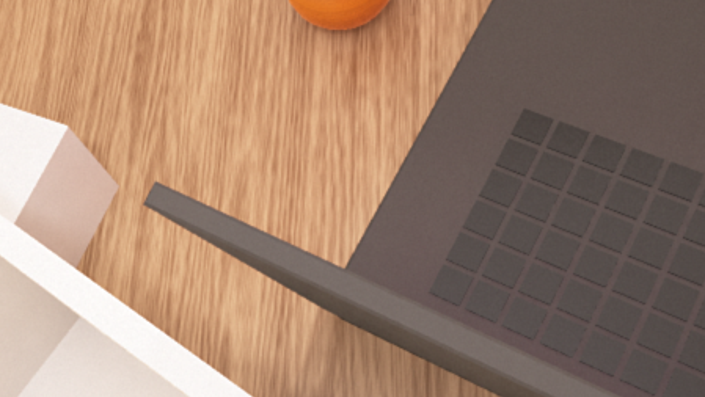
depth gap point (602, 193) vs point (363, 295) ... 226 millimetres
the laptop at (690, 254) observed depth ... 473 millimetres
dist point (460, 116) to point (602, 193) ... 82 millimetres
distance camera to point (313, 262) ... 270 millimetres
closest to lens, point (165, 29) or point (570, 313) ... Point (570, 313)
